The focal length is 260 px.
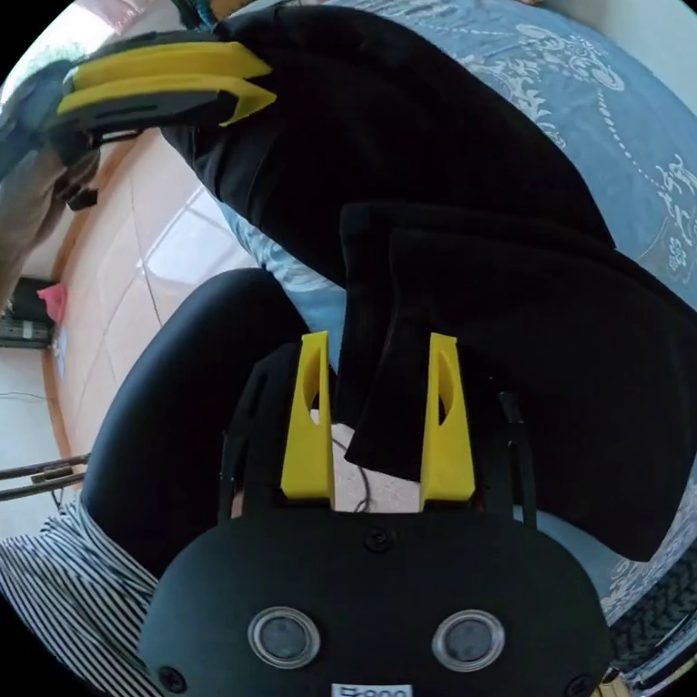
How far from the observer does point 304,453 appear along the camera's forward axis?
0.071 metres

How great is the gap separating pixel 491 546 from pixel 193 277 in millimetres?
1233

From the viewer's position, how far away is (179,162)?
115.4 cm

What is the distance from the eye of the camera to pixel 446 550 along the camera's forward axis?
0.041 m

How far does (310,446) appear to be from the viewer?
0.238 feet

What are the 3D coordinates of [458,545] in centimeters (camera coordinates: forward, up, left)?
(4.1, -4.2, -2.2)

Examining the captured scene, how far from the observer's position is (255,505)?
2.31 inches

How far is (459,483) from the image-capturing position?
0.059 meters

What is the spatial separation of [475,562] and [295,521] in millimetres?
40

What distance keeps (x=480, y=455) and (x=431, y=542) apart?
33mm

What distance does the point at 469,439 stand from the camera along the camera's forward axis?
7.0 centimetres

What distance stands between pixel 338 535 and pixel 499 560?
3.5 centimetres

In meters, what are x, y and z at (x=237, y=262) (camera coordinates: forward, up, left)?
(0.914, 0.326, 0.433)

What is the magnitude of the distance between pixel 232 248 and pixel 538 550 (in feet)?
3.652

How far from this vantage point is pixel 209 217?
3.251 ft

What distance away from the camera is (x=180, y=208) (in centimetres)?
107.9

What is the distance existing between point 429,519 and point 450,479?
0.017 metres

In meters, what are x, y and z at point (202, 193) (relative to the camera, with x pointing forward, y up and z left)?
(1.040, 0.760, 0.755)
